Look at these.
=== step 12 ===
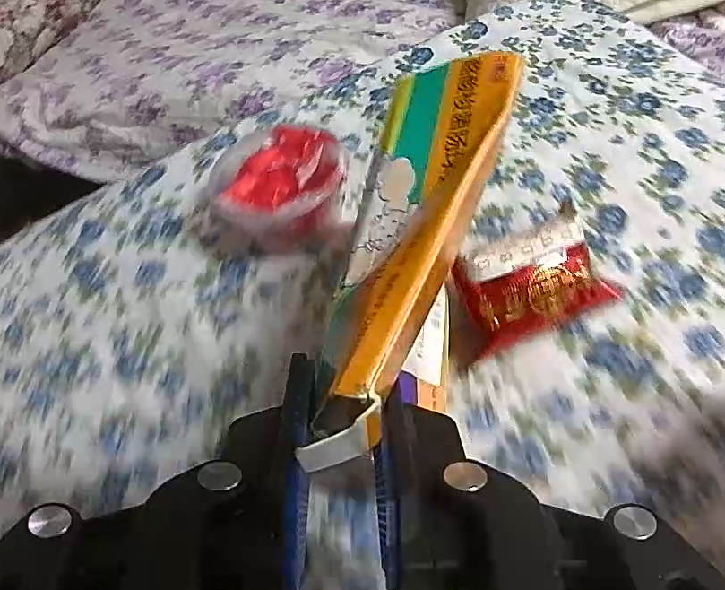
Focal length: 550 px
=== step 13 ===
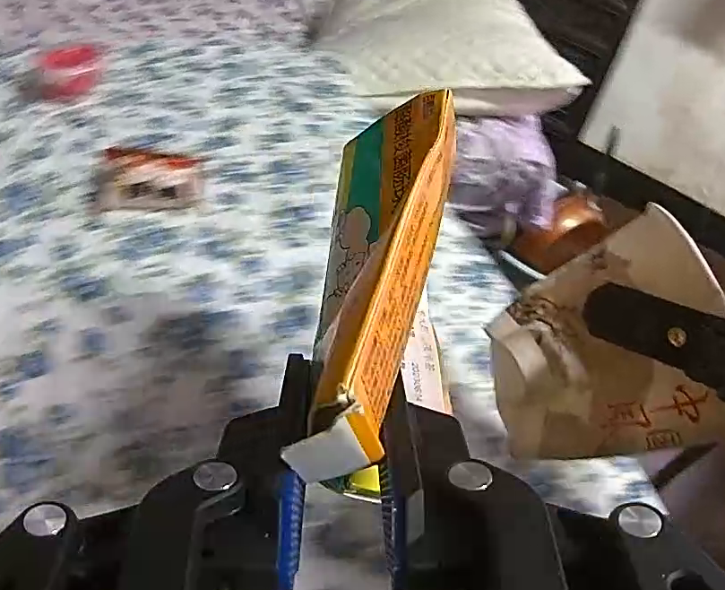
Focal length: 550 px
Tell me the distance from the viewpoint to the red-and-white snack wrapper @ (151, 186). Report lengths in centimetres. 26.8 centimetres.
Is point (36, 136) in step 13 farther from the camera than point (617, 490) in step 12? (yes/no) Yes.
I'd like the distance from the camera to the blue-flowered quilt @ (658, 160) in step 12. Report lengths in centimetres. 21.4 centimetres.
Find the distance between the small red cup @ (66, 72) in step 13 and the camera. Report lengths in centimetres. 31.3 centimetres.
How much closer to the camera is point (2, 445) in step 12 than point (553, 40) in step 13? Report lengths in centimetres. 97.2 centimetres.
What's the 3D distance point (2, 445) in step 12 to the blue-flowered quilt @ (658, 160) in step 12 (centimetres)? 30.3 centimetres.
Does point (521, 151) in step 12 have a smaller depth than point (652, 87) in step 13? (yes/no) Yes.
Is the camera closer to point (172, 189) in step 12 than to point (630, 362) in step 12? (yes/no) No.
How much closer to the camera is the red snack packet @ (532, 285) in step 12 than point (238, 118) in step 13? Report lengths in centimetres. 21.3 centimetres.
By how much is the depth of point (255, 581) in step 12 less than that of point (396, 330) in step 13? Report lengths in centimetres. 3.2 centimetres.
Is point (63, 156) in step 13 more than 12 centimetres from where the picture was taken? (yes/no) Yes.
